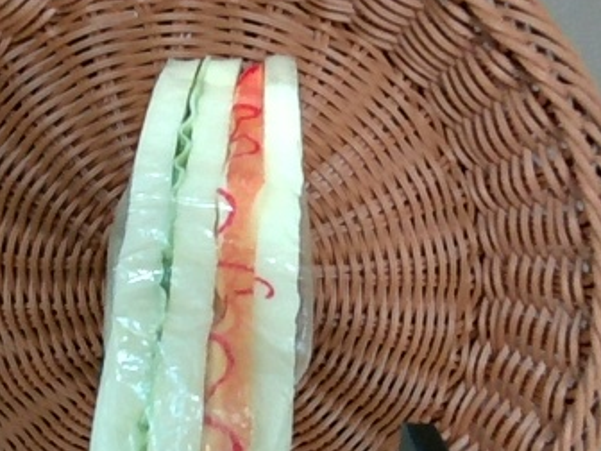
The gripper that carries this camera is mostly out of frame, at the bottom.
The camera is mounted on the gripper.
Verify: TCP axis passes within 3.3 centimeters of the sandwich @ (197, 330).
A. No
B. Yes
B
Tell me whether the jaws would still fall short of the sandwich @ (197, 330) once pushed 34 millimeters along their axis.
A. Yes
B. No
B
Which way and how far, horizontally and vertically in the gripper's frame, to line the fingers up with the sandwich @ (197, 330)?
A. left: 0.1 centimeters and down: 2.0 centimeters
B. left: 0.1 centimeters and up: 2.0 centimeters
B
